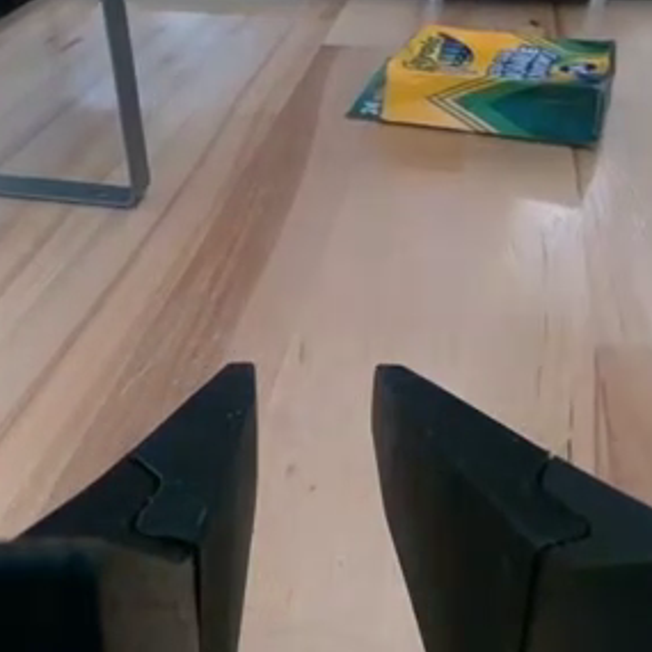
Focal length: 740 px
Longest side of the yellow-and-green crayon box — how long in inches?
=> 4 in.
